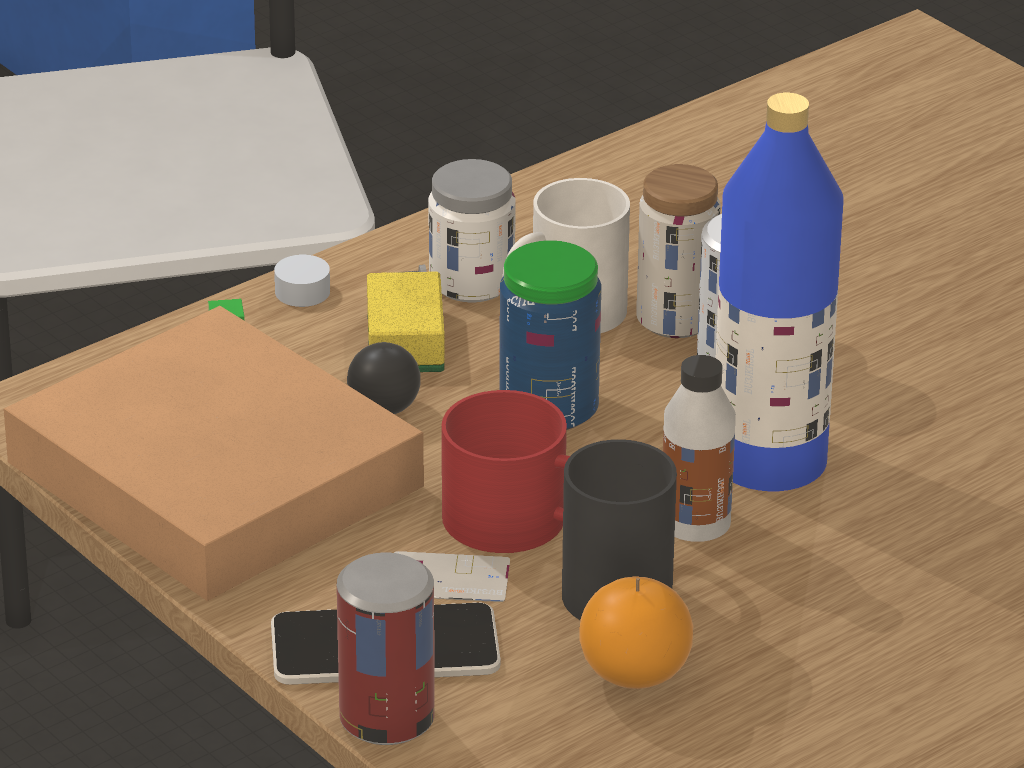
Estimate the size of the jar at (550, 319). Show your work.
True span ≈ 12.2 cm
Opposite edges: (549, 400), (551, 240)
Span in the image = sqrt((551 - 549)^2 + (400 - 240)^2) = 160 px
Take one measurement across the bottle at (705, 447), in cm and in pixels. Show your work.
True span ≈ 5.1 cm
Opposite edges: (663, 446), (733, 449)
Span in the image = sqrt((733 - 663)^2 + (449 - 446)^2) = 70 px
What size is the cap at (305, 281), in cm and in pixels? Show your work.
True span ≈ 4.3 cm
Opposite edges: (275, 281), (329, 281)
Span in the image = 329 - 275 = 54 px
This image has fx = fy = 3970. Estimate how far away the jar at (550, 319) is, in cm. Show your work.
Distance from the camera = focal length * true span / span in the image = 3970 * 12.2 / 160 = 302.7 cm
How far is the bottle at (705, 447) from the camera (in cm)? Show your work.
Distance from the camera = focal length * true span / span in the image = 3970 * 5.1 / 70 = 289.2 cm
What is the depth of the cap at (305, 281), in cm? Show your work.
Distance from the camera = focal length * true span / span in the image = 3970 * 4.3 / 54 = 316.1 cm
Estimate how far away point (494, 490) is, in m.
2.887
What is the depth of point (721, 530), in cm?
293.5
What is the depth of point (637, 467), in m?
2.854
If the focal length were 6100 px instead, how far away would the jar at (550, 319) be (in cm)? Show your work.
Distance from the camera = focal length * true span / span in the image = 6100 * 12.2 / 160 = 465.1 cm
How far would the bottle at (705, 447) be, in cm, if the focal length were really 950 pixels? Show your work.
Distance from the camera = focal length * true span / span in the image = 950 * 5.1 / 70 = 69.2 cm
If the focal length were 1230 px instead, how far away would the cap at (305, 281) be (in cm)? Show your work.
Distance from the camera = focal length * true span / span in the image = 1230 * 4.3 / 54 = 97.9 cm
